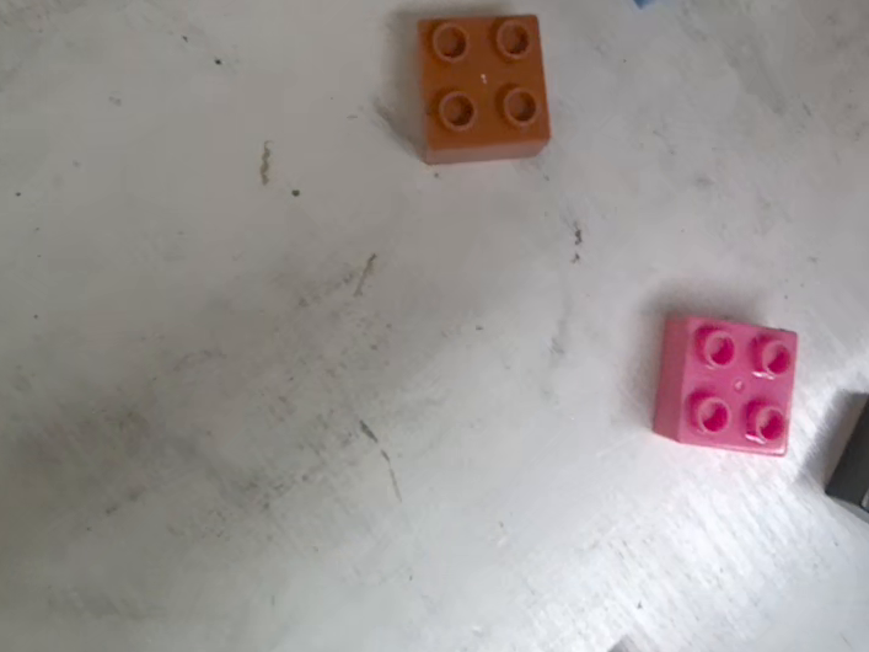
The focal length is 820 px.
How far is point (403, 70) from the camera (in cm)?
22.3
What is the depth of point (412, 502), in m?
0.22
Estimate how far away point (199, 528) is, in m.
0.20
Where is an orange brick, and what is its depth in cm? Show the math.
Position in the image: (481, 58)
Edge pixels: (480, 18), (488, 159)
Size in the image = √((488 - 480)² + (159 - 18)²) = 141 px
Physical size ≈ 3.4 cm
Depth = focal length · physical size / size in the image = 820 · 3.4 / 141 = 19.8 cm
